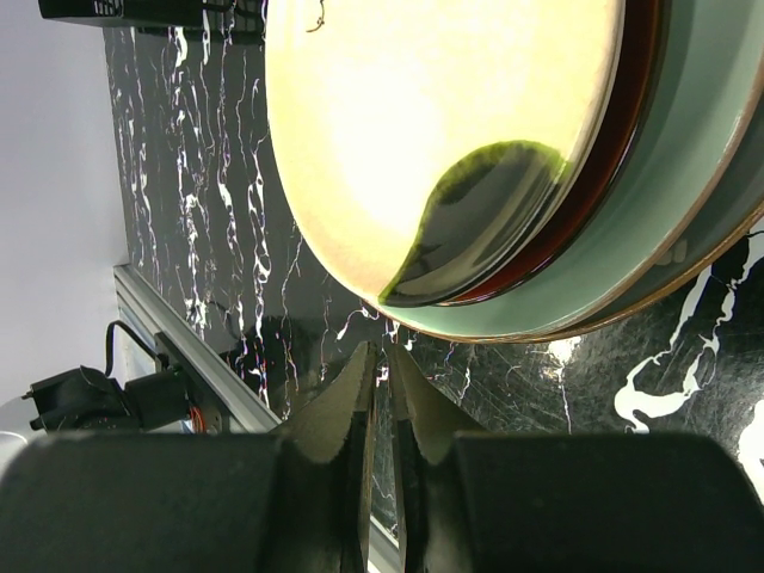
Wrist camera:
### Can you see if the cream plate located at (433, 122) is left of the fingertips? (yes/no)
No

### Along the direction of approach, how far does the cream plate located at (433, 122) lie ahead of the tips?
Roughly 5.5 centimeters.

